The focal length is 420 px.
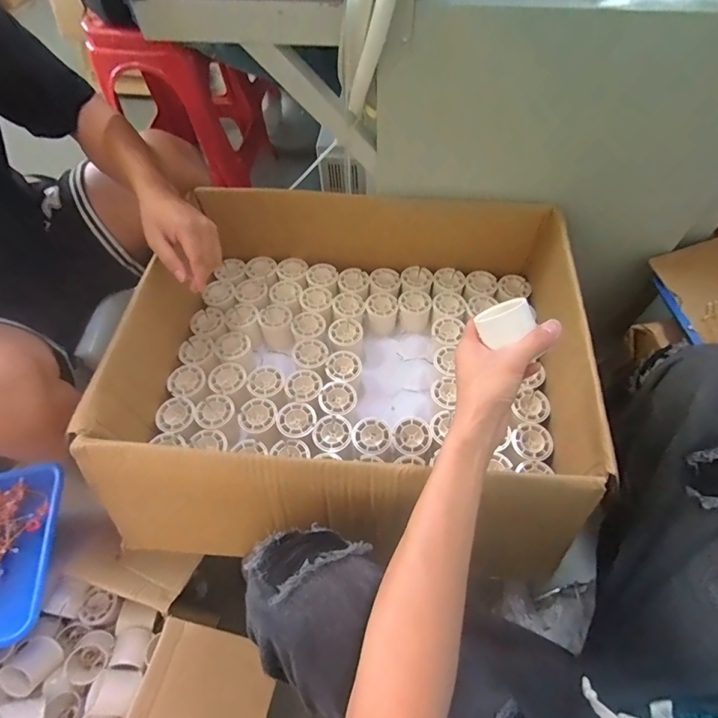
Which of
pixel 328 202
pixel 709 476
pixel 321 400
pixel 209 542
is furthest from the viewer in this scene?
pixel 328 202

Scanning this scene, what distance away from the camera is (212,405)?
607 millimetres

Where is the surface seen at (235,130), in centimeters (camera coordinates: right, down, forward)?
(-42.9, -79.2, 151.2)

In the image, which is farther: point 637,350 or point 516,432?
point 637,350

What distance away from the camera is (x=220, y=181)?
1215 mm

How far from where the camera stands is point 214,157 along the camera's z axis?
46.59 inches

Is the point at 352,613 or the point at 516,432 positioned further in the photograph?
the point at 516,432

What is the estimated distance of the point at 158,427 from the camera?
594 mm

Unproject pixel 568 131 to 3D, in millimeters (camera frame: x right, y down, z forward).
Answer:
(315, -340, 633)

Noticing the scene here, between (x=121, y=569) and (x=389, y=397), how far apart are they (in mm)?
467

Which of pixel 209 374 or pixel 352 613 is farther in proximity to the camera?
pixel 209 374

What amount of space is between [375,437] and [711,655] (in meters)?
0.413

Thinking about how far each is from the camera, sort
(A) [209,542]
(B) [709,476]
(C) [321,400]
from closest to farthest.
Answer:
1. (B) [709,476]
2. (A) [209,542]
3. (C) [321,400]

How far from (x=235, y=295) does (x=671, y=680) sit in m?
0.744

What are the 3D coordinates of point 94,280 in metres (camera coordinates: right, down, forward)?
(-0.493, -0.143, 0.803)

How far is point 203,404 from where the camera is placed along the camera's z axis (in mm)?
609

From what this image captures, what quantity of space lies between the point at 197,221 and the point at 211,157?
2.495ft

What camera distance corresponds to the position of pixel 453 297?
702 millimetres

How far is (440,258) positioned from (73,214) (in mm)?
643

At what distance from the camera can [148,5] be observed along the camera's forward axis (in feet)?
1.646

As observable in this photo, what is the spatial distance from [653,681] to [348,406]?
1.490 ft

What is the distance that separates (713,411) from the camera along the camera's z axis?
0.396m

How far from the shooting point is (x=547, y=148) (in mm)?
673
